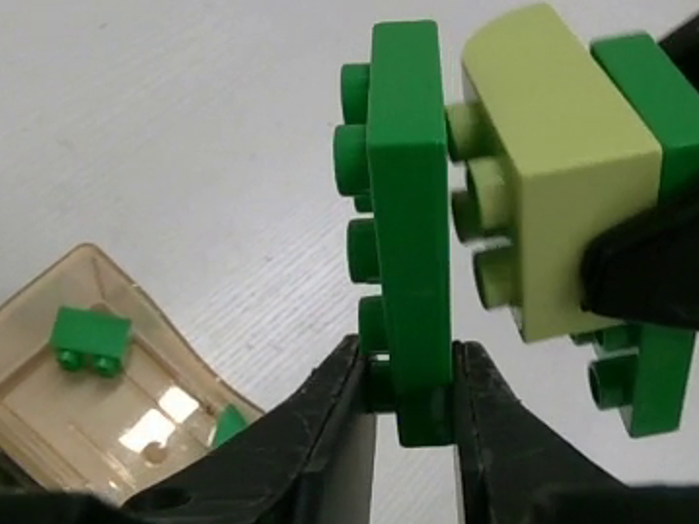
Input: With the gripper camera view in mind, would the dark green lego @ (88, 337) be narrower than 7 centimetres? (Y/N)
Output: Y
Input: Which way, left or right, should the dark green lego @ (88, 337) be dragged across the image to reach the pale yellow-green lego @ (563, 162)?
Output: right
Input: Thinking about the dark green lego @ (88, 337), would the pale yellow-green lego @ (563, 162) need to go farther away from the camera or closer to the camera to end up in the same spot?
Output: farther
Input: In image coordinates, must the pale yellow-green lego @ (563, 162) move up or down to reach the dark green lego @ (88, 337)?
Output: down
